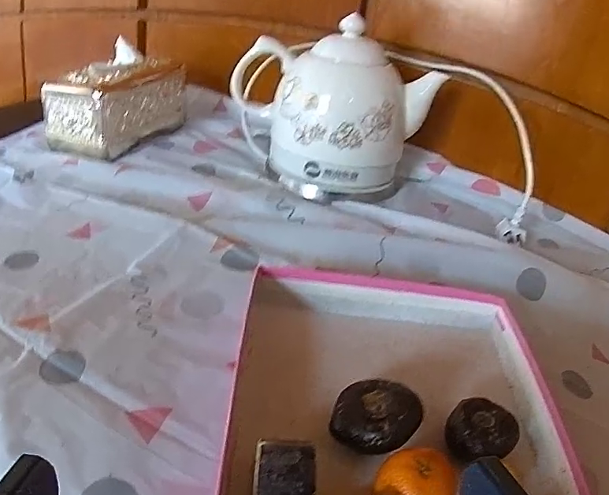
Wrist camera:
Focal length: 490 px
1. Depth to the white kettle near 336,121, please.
around 47.0 cm
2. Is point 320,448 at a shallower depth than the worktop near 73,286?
yes
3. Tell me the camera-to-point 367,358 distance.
around 30.4 cm
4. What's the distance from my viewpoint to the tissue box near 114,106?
around 52.4 cm
